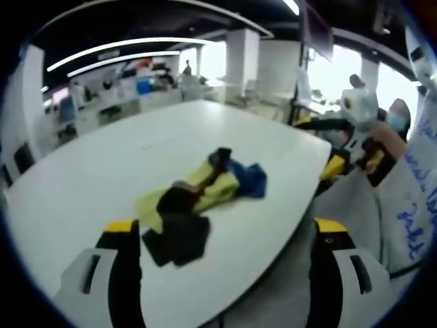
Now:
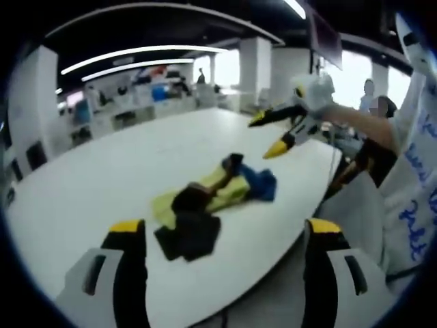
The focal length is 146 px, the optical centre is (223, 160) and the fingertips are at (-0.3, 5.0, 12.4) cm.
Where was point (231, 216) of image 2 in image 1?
[221, 215]
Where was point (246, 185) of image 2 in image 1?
[235, 182]
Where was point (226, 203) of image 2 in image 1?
[214, 201]
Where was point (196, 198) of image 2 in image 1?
[182, 199]
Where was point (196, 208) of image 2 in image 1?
[183, 209]
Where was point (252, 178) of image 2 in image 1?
[242, 173]
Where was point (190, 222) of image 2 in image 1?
[177, 225]
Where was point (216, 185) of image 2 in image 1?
[203, 183]
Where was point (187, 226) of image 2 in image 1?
[174, 229]
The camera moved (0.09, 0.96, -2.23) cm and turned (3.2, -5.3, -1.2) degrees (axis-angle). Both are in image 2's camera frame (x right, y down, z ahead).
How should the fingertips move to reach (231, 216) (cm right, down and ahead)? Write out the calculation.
In image 1: (221, 215)
Lens distortion: small
With the camera's turn undone = (221, 215) rotated by (-3.2, 5.3, 1.2) degrees = (233, 225)
Parallax in y = 225 - 216 = 9 px, too small to triangulate
Estimated depth ≈ 31.8 cm
Right of the camera ≈ 1.8 cm
Down from the camera ≈ 12.9 cm
From the fingertips = (right, down, depth) - fingertips = (1.8, 12.9, 31.8) - (-0.3, 5.0, 12.4) = (2.1, 7.9, 19.4) cm
Between the fingers? no
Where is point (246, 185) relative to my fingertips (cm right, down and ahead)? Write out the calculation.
In image 1: (235, 182)
Lens distortion: small
With the camera's turn undone = (235, 182) rotated by (-3.2, 5.3, 1.2) degrees = (248, 191)
Parallax in y = 191 - 185 = 6 px, too small to triangulate
Estimated depth ≈ 34.7 cm
Right of the camera ≈ 5.4 cm
Down from the camera ≈ 6.2 cm
From the fingertips = (right, down, depth) - fingertips = (5.4, 6.2, 34.7) - (-0.3, 5.0, 12.4) = (5.7, 1.2, 22.3) cm
Between the fingers? no
